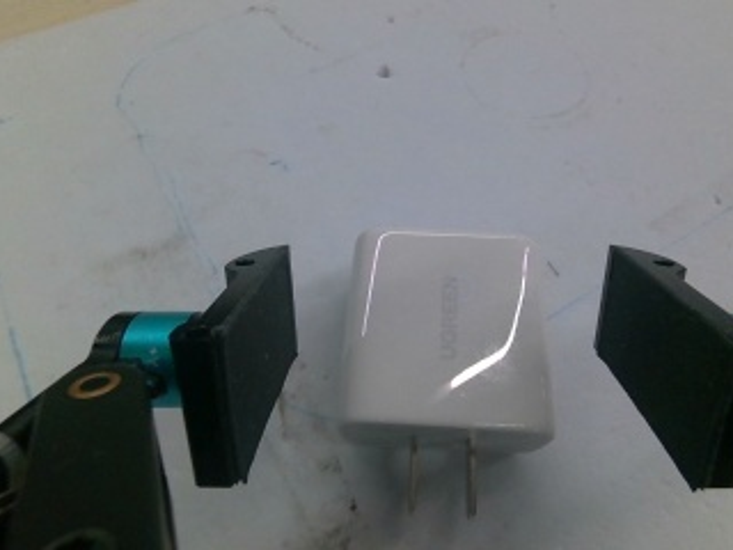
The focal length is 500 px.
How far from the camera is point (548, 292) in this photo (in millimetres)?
144

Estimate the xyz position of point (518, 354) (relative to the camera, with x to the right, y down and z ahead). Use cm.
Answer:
(3.3, 1.7, 10.6)

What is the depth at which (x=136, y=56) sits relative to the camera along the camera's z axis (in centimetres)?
20.4

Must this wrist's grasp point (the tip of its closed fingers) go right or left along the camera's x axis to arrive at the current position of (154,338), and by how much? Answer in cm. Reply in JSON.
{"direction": "left", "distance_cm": 5.1}

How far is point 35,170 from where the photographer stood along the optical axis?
177mm

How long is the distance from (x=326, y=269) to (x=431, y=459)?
6.2cm

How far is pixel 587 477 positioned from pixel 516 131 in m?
0.12

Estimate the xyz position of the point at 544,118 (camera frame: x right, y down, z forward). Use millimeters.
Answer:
(65, -57, 177)

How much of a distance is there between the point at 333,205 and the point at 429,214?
3.1cm

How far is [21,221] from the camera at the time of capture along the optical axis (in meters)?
0.17

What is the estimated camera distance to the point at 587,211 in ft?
0.51

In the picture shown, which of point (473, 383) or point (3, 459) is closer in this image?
point (3, 459)

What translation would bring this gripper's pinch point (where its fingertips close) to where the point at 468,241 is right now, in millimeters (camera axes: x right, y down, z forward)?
(7, -10, 10)

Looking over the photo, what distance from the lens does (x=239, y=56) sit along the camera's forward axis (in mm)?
201

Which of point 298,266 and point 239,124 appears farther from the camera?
point 239,124

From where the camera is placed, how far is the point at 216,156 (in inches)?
6.92

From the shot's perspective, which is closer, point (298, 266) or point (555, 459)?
point (555, 459)

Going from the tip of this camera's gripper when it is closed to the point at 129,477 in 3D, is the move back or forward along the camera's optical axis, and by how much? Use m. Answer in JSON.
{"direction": "back", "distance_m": 0.058}

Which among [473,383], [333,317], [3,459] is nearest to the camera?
[3,459]

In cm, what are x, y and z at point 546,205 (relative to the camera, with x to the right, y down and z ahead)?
(5.9, -2.3, 15.9)

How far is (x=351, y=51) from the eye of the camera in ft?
0.65

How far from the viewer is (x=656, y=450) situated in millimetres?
121

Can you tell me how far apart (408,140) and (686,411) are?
12.6 cm

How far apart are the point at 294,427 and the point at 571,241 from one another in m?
0.10

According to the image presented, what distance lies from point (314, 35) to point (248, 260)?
0.462 feet

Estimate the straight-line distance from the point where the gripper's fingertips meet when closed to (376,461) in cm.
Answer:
4.9

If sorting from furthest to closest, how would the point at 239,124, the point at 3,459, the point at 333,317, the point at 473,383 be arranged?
the point at 239,124, the point at 333,317, the point at 473,383, the point at 3,459
